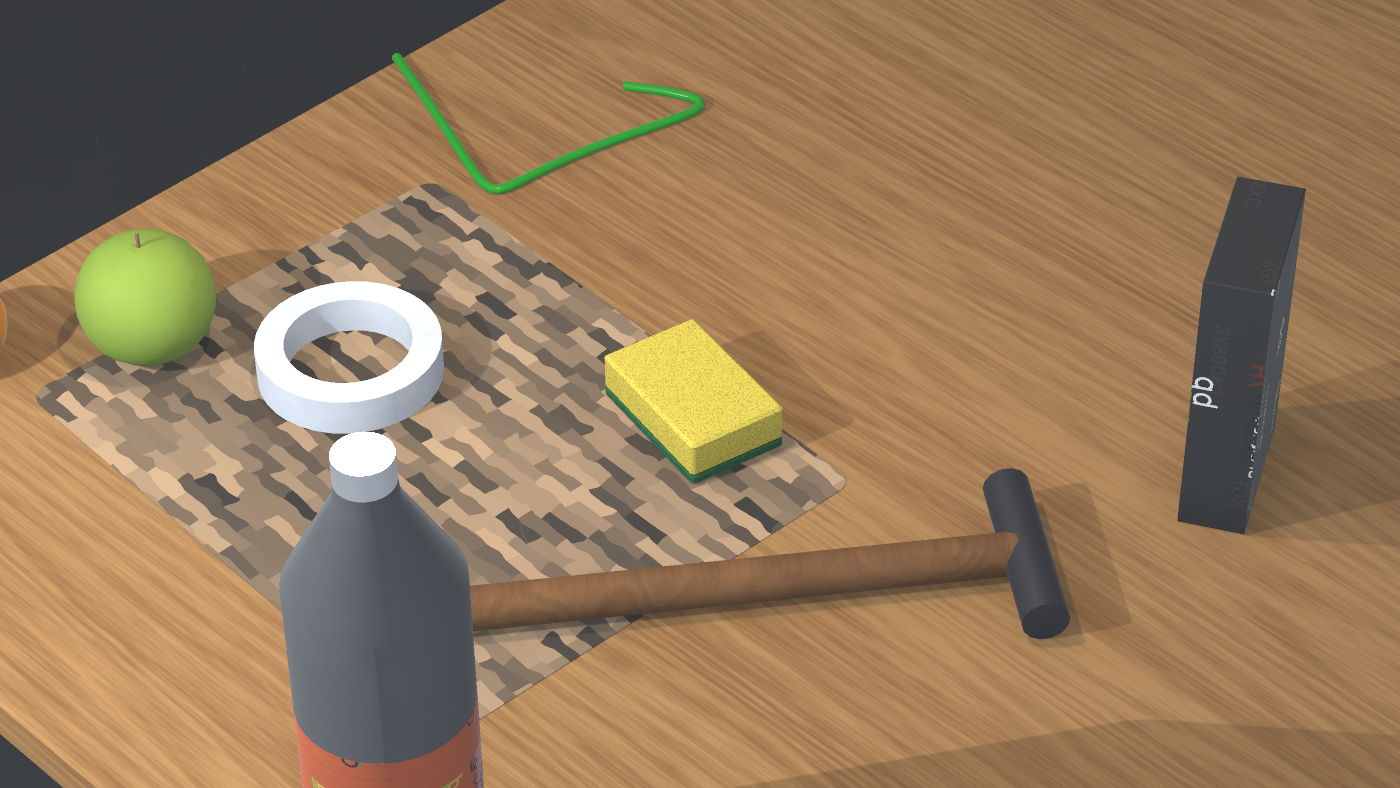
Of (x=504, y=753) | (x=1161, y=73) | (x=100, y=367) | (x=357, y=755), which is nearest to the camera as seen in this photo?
(x=357, y=755)

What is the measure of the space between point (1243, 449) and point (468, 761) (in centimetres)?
50.8

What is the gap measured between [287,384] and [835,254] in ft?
1.167

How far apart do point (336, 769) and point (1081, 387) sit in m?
0.607

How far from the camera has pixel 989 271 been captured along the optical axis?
220.5 centimetres

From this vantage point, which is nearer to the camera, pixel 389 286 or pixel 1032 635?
pixel 1032 635

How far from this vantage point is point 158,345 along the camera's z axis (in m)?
2.105

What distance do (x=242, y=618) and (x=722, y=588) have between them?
0.265 meters

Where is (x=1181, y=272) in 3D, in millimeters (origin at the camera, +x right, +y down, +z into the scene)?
(294, -74, 2203)

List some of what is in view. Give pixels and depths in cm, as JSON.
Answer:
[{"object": "sponge", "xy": [693, 401], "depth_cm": 207.0}, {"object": "hammer", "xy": [808, 574], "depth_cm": 197.4}]

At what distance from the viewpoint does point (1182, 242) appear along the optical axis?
7.299 feet

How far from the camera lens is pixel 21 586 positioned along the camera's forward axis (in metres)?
2.004

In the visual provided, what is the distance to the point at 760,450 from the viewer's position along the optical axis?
2076 mm

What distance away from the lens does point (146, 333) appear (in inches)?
82.59

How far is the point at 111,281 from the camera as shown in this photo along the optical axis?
209.5cm

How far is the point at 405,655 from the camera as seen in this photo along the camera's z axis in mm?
1647

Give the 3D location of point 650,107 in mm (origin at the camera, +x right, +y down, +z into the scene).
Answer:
(-32, -186, 2334)

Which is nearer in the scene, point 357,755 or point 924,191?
point 357,755
